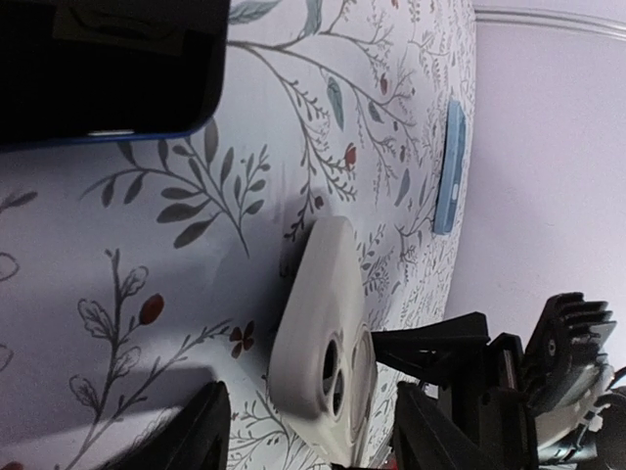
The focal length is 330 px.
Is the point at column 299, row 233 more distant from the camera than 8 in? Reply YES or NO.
NO
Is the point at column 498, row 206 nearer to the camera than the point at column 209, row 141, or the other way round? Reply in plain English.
The point at column 209, row 141 is in front.
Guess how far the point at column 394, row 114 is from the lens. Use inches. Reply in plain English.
It's about 7.2 in away.
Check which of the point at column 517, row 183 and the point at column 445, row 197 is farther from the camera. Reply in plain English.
The point at column 517, row 183 sits farther back.
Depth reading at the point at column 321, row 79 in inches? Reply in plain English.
Estimated at 4.4 in.
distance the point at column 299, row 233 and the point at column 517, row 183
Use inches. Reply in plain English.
Best guess: 24.7 in.
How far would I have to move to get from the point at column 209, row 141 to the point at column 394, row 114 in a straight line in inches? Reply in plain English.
Roughly 5.4 in.
